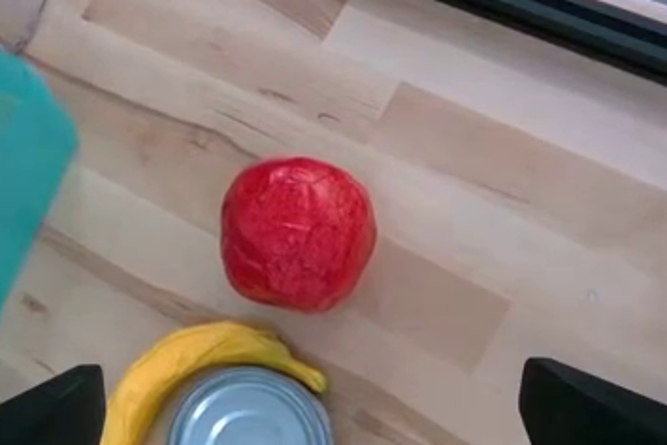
The move from the can @ (x=249, y=434) to the banana @ (x=211, y=344) in camera left/right, up/down and forward/back is 2.0 cm left, 4.5 cm up and 1.1 cm forward.
The displacement taking the red ball-shaped fruit @ (x=300, y=230) to the can @ (x=249, y=434), expressed in the camera's left/right, up/down and forward/back, is 2.4 cm left, 9.9 cm down and 3.6 cm forward.
